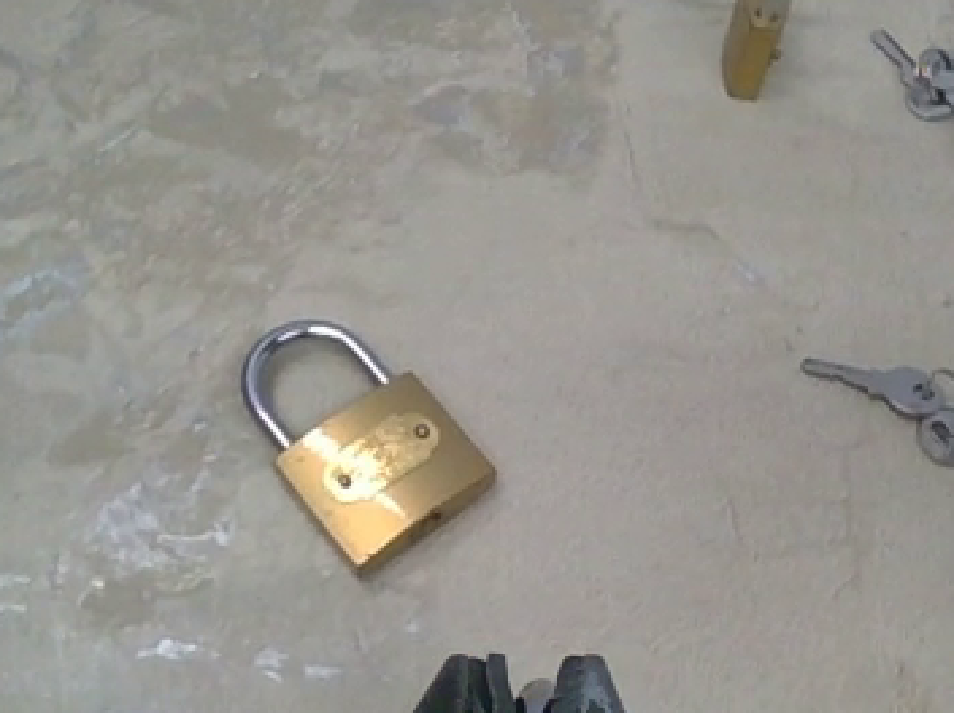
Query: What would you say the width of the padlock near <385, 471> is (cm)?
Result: Something like 3.6 centimetres.
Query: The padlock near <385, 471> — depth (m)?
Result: Close to 0.247 metres.
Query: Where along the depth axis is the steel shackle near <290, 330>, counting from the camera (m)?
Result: It's 0.264 metres away.
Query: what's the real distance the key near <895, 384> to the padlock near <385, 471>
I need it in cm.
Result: Roughly 12.5 centimetres.
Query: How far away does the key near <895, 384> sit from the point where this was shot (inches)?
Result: It's roughly 11.1 inches from the lens.
